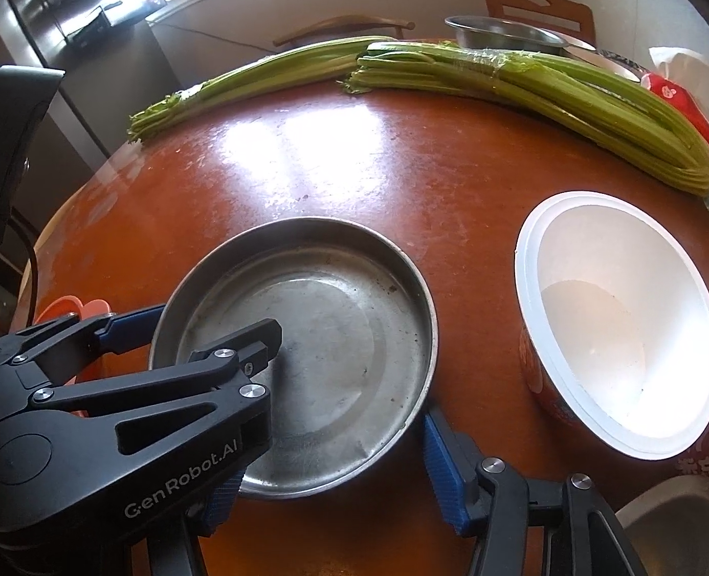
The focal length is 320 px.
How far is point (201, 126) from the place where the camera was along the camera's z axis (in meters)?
0.342

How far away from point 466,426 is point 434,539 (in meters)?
0.050

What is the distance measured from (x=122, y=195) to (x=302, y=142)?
0.235 meters

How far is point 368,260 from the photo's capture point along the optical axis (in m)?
0.158

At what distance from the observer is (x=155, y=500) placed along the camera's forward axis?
0.146 feet

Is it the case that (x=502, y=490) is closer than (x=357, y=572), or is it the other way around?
(x=502, y=490)

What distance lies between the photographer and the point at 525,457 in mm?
105

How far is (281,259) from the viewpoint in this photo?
0.552ft

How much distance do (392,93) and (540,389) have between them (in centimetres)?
30.8

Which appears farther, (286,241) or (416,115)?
(416,115)

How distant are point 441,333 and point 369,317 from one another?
0.034 metres

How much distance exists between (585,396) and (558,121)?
0.267 m

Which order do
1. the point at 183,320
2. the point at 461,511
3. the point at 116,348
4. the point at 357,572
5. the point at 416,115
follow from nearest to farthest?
1. the point at 461,511
2. the point at 357,572
3. the point at 116,348
4. the point at 183,320
5. the point at 416,115

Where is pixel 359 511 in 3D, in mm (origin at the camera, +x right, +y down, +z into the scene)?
(3, 90, 105)

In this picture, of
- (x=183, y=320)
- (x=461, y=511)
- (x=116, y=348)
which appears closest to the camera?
(x=461, y=511)

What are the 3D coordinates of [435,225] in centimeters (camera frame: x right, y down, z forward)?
(4.7, -3.7, 17.9)

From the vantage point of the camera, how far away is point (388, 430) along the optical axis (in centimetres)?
11.4

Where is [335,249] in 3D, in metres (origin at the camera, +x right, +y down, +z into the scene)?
(-0.010, -0.020, 0.163)

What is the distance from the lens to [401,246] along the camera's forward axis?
17.3cm

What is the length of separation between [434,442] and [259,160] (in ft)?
0.831

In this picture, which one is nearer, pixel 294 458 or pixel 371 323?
pixel 294 458

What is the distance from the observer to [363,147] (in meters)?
0.234

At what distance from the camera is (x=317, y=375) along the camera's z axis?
13.5cm
